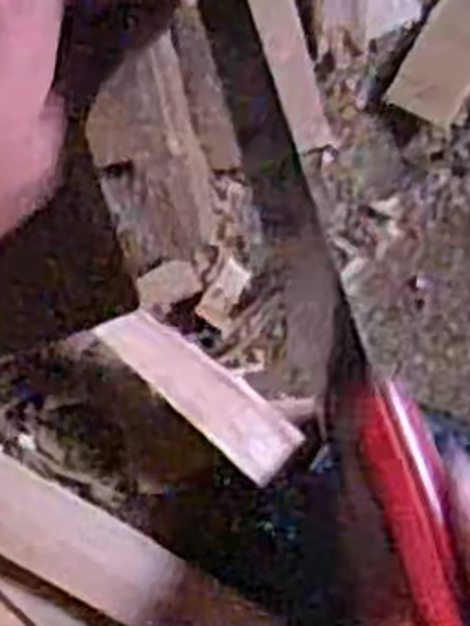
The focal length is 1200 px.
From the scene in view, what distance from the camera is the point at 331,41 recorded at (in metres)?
0.509

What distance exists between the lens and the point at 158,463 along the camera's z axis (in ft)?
1.708

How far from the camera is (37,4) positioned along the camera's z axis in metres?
0.345

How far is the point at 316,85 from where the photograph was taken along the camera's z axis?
512 millimetres

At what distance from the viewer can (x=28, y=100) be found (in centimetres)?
35.0

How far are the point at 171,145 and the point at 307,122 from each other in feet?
0.231

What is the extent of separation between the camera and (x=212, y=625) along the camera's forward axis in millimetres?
523

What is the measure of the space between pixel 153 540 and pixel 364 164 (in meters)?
0.187

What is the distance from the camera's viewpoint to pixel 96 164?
471 millimetres

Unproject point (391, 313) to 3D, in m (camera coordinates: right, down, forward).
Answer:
(0.068, 0.000, 0.516)

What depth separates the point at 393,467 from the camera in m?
0.315

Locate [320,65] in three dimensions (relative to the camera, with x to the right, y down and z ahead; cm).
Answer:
(3.7, -10.7, 51.1)

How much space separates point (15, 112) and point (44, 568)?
9.87 inches

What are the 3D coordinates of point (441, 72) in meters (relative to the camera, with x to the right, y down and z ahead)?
(0.089, -0.103, 0.508)

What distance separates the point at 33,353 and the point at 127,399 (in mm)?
45

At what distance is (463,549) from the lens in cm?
31.7
